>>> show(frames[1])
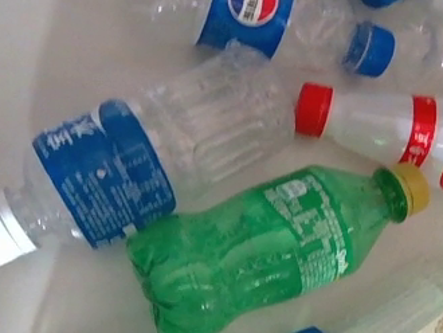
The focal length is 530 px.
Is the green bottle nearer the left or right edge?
Right.
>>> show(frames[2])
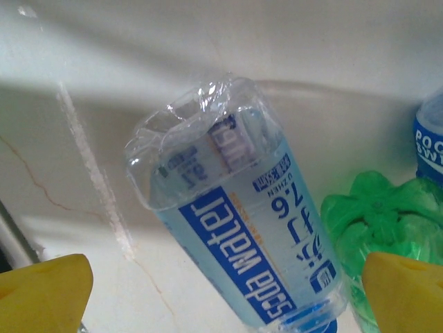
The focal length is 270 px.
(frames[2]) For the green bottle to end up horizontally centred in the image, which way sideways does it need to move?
Left.
